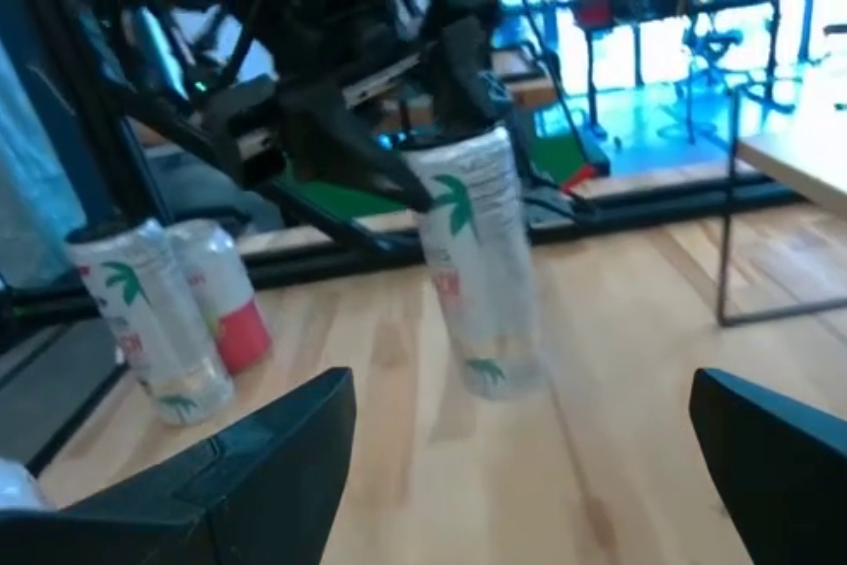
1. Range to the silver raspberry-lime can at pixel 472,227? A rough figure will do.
It's 293 millimetres away.
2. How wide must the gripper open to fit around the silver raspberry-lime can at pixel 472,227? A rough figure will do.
60 millimetres, roughly.
